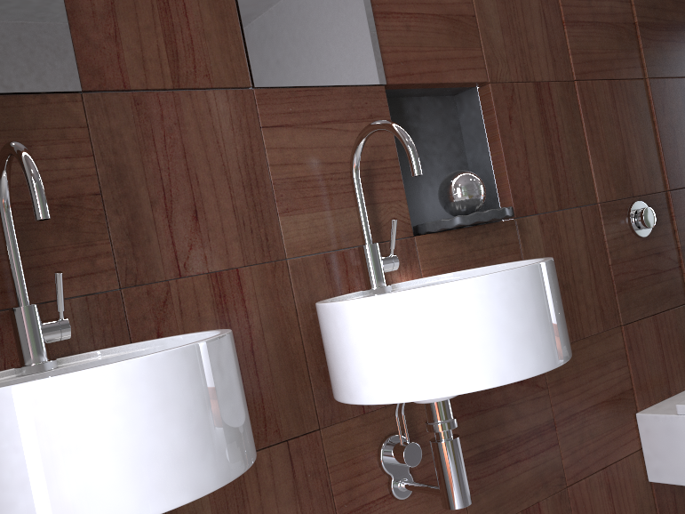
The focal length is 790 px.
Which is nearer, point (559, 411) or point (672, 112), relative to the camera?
point (559, 411)

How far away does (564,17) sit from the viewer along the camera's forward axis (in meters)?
2.01

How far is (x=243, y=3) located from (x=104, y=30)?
0.28 meters

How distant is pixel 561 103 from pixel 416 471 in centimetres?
99

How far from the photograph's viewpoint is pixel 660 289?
211 centimetres

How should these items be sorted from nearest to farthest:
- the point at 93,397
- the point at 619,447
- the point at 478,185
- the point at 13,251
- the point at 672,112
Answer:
1. the point at 93,397
2. the point at 13,251
3. the point at 478,185
4. the point at 619,447
5. the point at 672,112

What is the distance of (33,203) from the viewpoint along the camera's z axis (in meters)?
0.98

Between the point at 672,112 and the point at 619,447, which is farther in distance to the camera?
the point at 672,112

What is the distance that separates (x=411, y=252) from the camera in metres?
1.62

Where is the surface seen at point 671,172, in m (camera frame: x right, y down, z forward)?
(0.92, -0.23, 2.20)

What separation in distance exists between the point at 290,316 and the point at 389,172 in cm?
38

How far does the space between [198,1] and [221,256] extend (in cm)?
45

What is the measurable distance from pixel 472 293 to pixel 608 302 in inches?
37.4

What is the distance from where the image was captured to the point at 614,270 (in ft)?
6.57

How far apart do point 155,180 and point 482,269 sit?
0.64 m

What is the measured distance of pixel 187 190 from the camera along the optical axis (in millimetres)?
1346

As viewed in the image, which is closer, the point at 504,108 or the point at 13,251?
the point at 13,251

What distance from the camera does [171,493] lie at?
2.74 feet

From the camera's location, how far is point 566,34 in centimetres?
201

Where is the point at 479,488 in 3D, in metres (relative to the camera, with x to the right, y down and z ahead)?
(0.29, 0.49, 1.65)

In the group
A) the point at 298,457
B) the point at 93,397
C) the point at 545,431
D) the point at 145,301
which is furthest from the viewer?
the point at 545,431

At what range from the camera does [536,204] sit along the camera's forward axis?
1865mm

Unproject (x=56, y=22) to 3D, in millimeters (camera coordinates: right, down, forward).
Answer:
(-447, -366, 1248)
